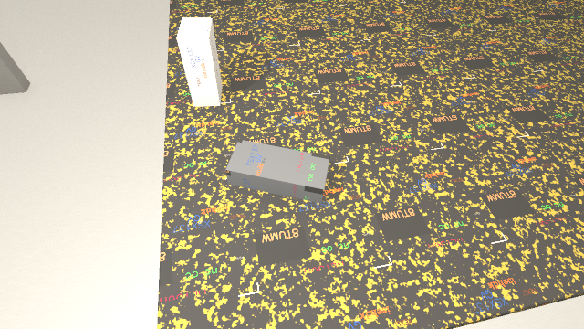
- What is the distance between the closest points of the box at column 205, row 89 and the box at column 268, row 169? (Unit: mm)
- 131mm
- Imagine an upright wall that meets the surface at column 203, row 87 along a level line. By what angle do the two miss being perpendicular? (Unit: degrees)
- 90 degrees
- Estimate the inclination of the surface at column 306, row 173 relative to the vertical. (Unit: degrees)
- 90 degrees
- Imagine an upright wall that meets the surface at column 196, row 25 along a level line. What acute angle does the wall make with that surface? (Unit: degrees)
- 90 degrees
